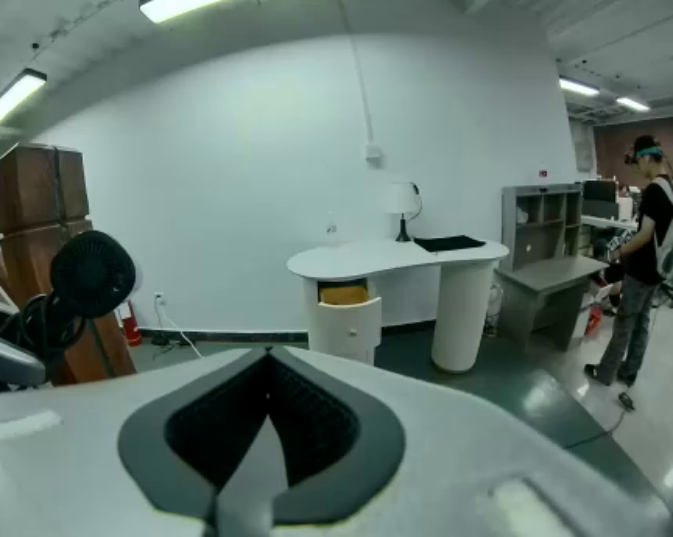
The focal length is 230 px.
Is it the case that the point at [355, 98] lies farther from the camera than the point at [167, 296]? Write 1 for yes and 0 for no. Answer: 0
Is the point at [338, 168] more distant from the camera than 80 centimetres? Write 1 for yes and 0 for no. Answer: 1
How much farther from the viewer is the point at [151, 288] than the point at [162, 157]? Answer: 29 centimetres.
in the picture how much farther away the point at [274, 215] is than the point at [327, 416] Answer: 139 centimetres.
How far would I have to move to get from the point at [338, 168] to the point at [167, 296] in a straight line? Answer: 162 centimetres.
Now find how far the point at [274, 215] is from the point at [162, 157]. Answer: 94 centimetres.
